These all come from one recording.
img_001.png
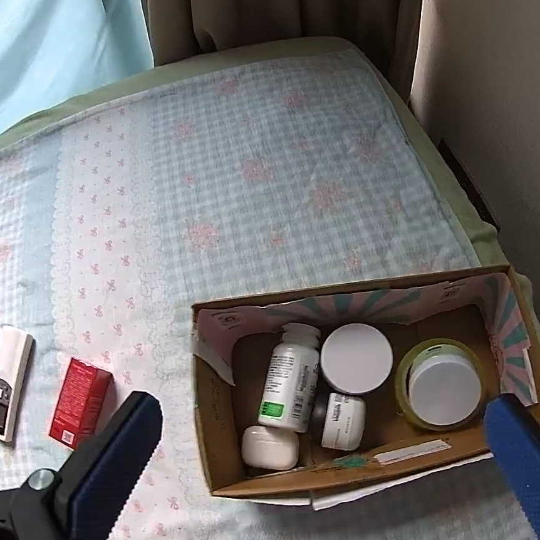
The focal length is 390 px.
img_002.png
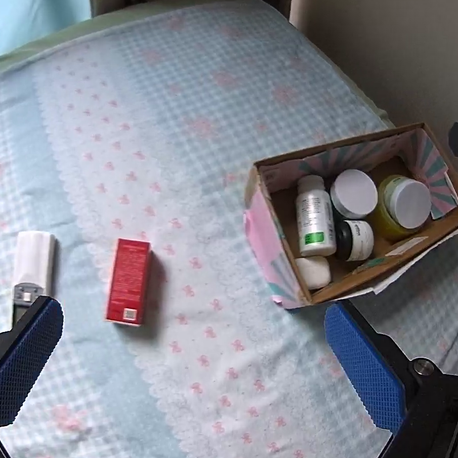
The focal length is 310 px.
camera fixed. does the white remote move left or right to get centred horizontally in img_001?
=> right
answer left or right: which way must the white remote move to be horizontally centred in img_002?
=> right
